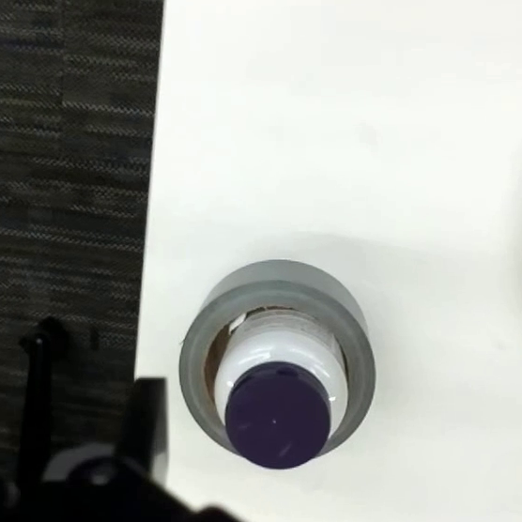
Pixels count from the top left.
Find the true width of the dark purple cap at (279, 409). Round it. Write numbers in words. five centimetres
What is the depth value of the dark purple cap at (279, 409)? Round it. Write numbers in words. thirty centimetres
